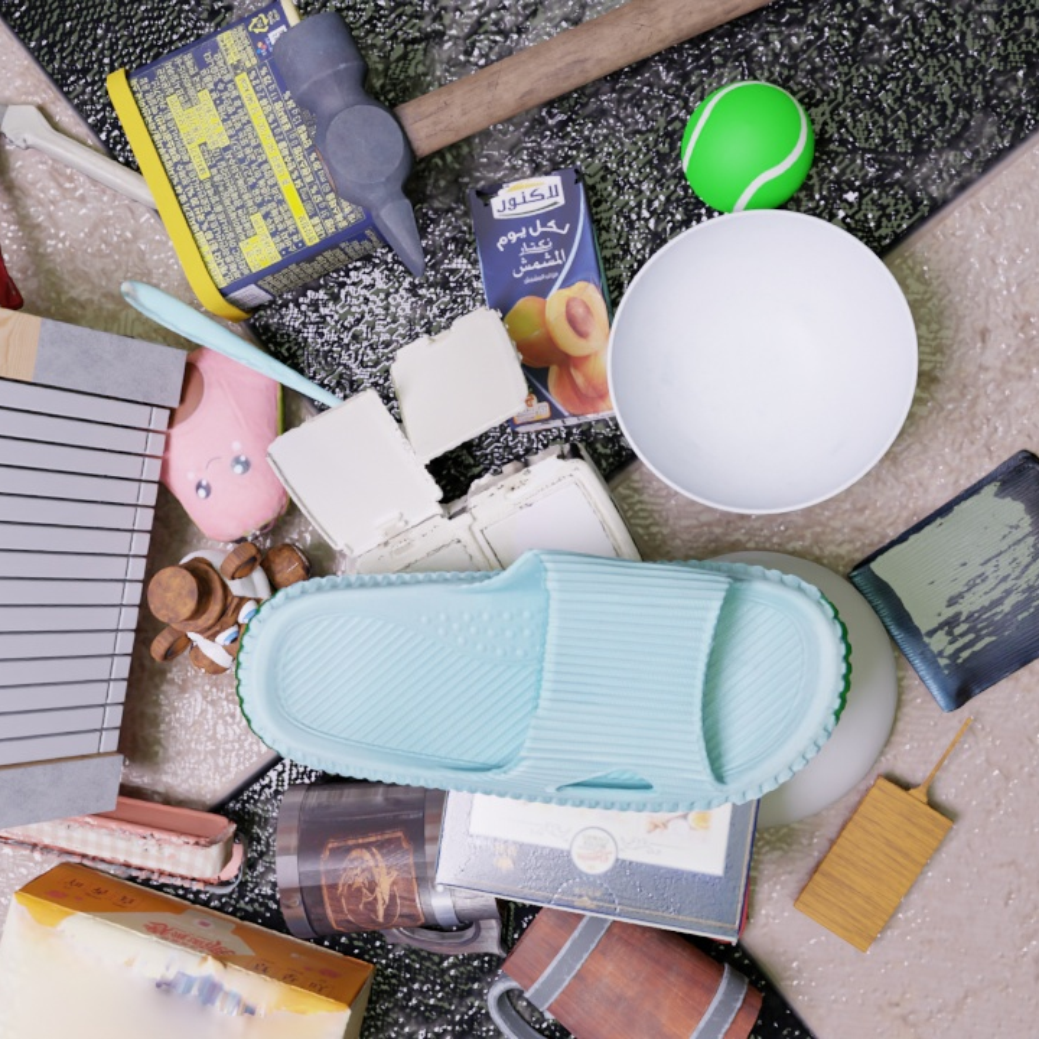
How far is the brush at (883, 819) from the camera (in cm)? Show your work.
Opposite edges: (972, 717), (829, 931)
Real size across the line of sight ≈ 13.3 cm
Size in pixels = √((972 − 829)² + (931 − 717)²) = 257 px
Focal length ≈ 1320 px
Depth = focal length × real size ÷ size in pixels = 1320 × 13.3 ÷ 257 = 68.3 cm
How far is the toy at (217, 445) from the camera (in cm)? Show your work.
Opposite edges: (223, 355), (223, 542)
Real size across the line of sight ≈ 10.1 cm
Size in pixels = 542 − 355 = 187 px
Depth = focal length × real size ÷ size in pixels = 1320 × 10.1 ÷ 187 = 71.3 cm
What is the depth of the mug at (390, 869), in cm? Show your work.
Opposite edges: (278, 898), (496, 900)
Real size across the line of sight ≈ 11.6 cm
Size in pixels = √((496 − 278)² + (900 − 898)²) = 218 px
Depth = focal length × real size ÷ size in pixels = 1320 × 11.6 ÷ 218 = 70.2 cm
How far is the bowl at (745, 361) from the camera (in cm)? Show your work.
Opposite edges: (609, 361), (919, 361)
Real size across the line of sight ≈ 15.5 cm
Size in pixels = 919 − 609 = 310 px
Depth = focal length × real size ÷ size in pixels = 1320 × 15.5 ÷ 310 = 66.0 cm
